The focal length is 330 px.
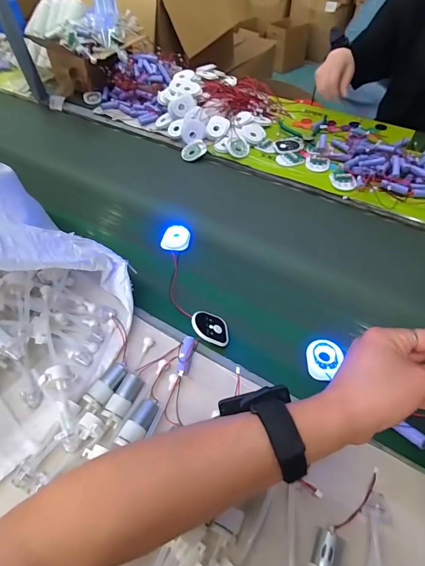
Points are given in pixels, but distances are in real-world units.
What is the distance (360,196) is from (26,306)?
60.9 cm

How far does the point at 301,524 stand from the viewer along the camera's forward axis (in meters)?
0.339

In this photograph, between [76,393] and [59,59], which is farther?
[59,59]

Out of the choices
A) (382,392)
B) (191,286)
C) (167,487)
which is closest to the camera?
(167,487)

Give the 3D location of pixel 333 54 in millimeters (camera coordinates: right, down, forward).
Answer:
(273, -514, 753)

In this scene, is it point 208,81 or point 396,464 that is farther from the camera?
point 208,81

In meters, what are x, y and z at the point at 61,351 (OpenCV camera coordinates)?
(-0.209, 0.096, 0.466)

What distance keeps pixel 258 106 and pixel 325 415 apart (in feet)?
2.775

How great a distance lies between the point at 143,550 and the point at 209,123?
32.27 inches

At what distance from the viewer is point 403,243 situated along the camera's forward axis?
61.0cm

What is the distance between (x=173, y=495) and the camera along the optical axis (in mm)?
232

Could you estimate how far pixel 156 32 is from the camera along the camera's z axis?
4.439ft

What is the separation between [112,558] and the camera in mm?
226

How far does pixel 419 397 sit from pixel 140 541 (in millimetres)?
233

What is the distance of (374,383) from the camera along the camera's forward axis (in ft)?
0.863

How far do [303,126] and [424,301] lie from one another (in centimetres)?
53.9

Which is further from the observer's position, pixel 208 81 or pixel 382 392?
pixel 208 81

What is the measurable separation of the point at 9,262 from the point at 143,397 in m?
0.218

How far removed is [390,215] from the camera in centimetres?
63.3

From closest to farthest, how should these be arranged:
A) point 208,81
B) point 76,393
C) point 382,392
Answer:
point 382,392 < point 76,393 < point 208,81

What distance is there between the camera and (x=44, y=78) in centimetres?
110.2

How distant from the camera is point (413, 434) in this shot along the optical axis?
0.355 meters

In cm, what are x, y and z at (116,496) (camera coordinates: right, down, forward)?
(-6.4, 14.1, 22.1)
